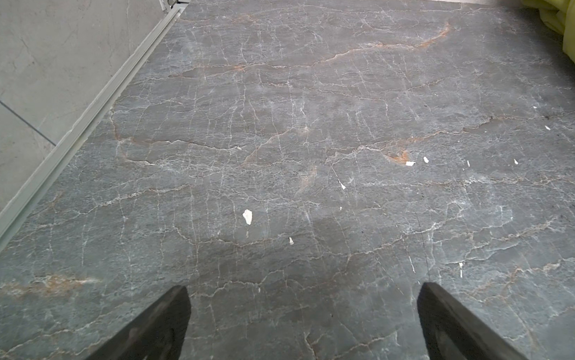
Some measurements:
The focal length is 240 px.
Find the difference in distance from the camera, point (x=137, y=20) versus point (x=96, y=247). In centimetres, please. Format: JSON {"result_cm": 18.4}
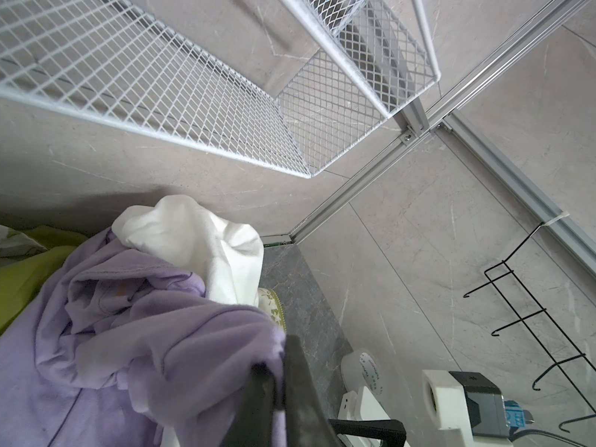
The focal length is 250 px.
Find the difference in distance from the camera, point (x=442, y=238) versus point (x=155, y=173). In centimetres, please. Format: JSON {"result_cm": 28.7}
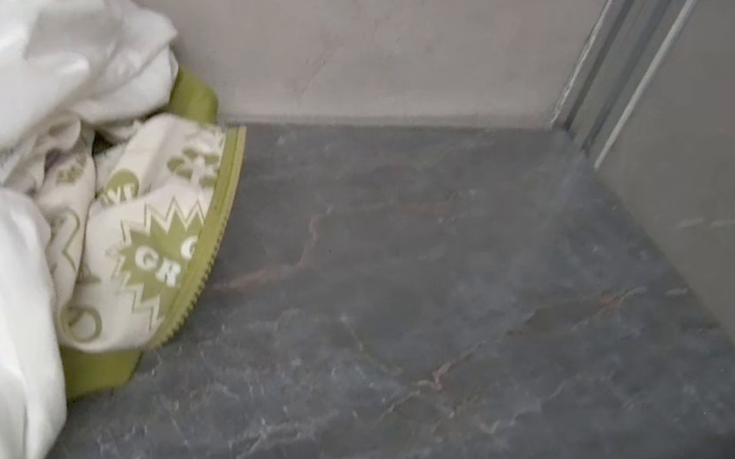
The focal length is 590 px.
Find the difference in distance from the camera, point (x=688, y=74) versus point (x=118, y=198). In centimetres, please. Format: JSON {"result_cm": 19.2}
